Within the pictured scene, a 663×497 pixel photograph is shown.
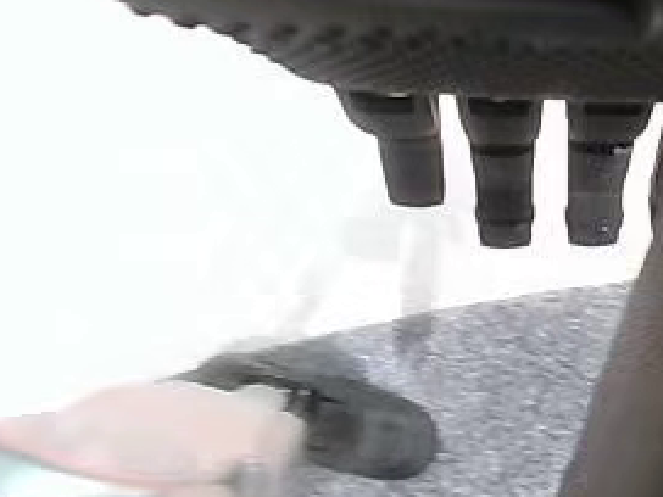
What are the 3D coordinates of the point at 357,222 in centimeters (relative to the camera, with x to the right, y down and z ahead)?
(2.2, -2.1, 63.2)

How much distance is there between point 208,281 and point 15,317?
0.133m

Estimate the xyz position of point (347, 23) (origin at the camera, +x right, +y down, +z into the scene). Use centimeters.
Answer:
(0.2, -2.0, 6.8)

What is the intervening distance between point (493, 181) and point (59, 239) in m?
0.542

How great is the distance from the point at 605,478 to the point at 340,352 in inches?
21.91

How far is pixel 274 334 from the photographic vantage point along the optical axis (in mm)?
619

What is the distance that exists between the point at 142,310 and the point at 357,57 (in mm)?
573

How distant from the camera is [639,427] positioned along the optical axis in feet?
0.187

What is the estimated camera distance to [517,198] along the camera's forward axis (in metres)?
0.156

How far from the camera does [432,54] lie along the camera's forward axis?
73 mm

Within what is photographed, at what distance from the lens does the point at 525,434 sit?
1.952 feet

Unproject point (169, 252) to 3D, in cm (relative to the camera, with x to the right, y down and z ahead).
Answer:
(-11.9, 0.4, 63.3)

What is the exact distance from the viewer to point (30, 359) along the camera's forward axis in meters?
0.625

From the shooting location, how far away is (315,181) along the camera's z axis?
0.638 m

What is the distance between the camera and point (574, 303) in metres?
0.613

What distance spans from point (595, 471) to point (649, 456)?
1.1 cm

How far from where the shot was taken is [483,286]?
0.619 meters
